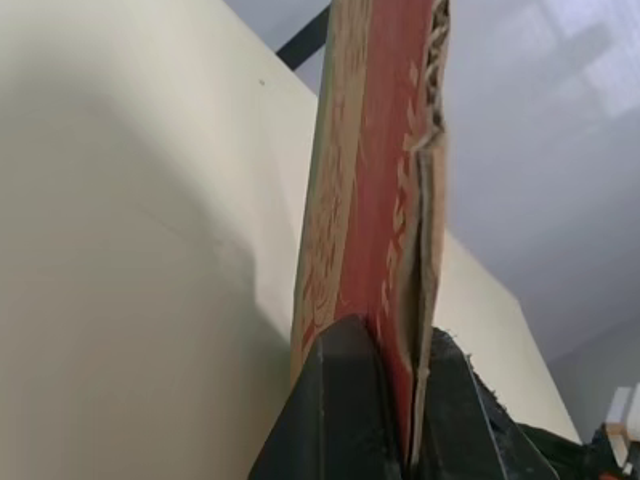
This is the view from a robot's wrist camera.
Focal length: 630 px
distance from camera to pixel 514,8?
0.839 m
Judging from the image, how far is pixel 514,8 from pixel 24,29?
0.677 m
How far from pixel 190,235 is pixel 182,215?
0.014 m
Distance, pixel 188,129 to pixel 254,243?
0.090 m
Of pixel 188,129 and pixel 190,235, which one is farther from the camera?
Pixel 188,129
Range to pixel 482,431?
0.065 m
How far into the scene is pixel 182,215, counting from the camera?
0.354 m
If I'm looking through this camera, how far away is pixel 24,29?
0.338 m
